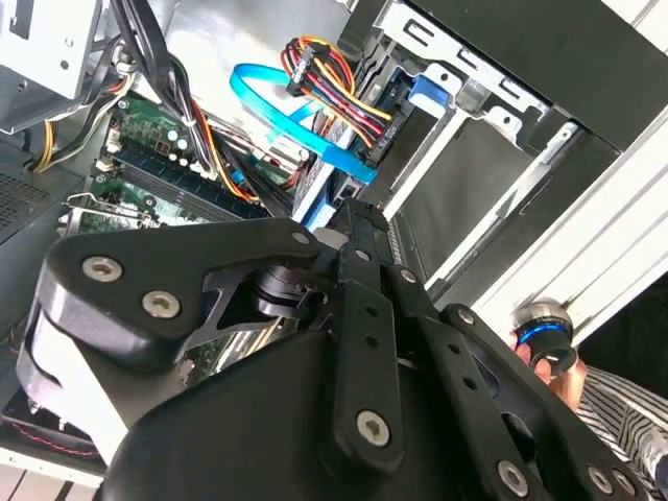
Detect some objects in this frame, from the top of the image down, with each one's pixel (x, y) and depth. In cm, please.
black cable bundle: [140, 30]; 20.0 cm
black cable bundle: [103, 65]; 24.3 cm
black cable bundle: [98, 104]; 31.6 cm
green motherboard: [143, 123]; 33.0 cm
green motherboard: [115, 191]; 36.1 cm

